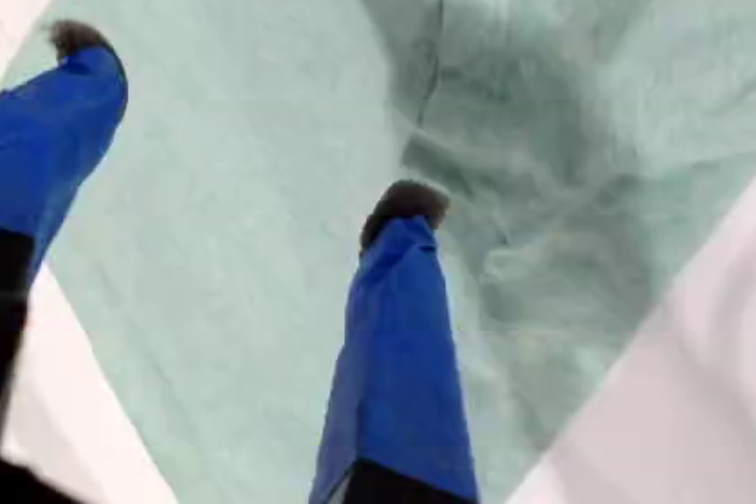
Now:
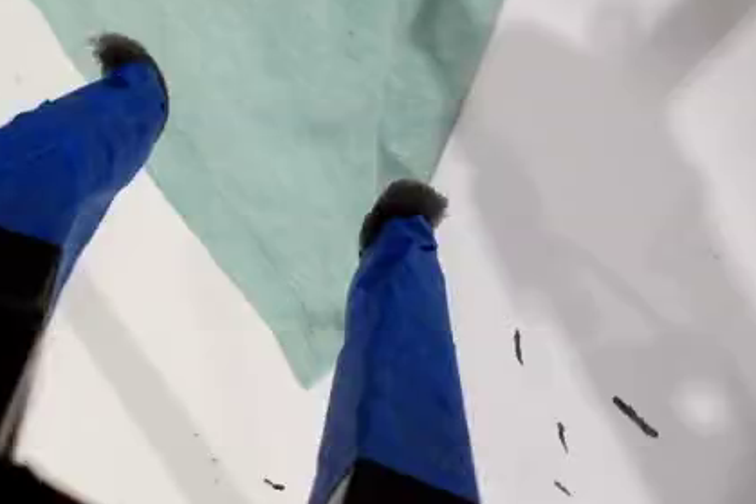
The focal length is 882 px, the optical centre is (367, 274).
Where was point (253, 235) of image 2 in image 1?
[241, 420]
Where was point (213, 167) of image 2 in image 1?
[202, 348]
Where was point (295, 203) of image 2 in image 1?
[288, 400]
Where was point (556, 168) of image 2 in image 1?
[564, 432]
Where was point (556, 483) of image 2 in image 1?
out of view
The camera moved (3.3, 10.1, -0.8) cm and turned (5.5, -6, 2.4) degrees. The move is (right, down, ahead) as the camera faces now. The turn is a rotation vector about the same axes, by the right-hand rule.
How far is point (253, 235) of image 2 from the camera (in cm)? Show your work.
Same point in image 1: (241, 420)
Lens distortion: small
With the camera's turn undone = (241, 420) rotated by (-5.5, 6, -2.4) degrees = (341, 510)
Shift in y = 510 - 235 = 275 px
Pixels from centre = 510 - 274 = 236 px
Depth = (focal length × move down - pixels from centre × move ahead) / shift = (882 × 10.1 - 236 × (-0.8)) / 275 = (8908.2 - (-188.8)) / 275 = 9097 / 275 = 33.1 cm
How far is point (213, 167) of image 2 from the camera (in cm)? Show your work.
Same point in image 1: (202, 348)
Lens distortion: small
With the camera's turn undone = (202, 348) rotated by (-5.5, 6, -2.4) degrees = (300, 438)
Shift in y = 438 - 167 = 271 px
Pixels from centre = 438 - 274 = 164 px
Depth = (focal length × move down - pixels from centre × move ahead) / shift = (882 × 10.1 - 164 × (-0.8)) / 271 = (8908.2 - (-131.2)) / 271 = 9039.4 / 271 = 33.4 cm
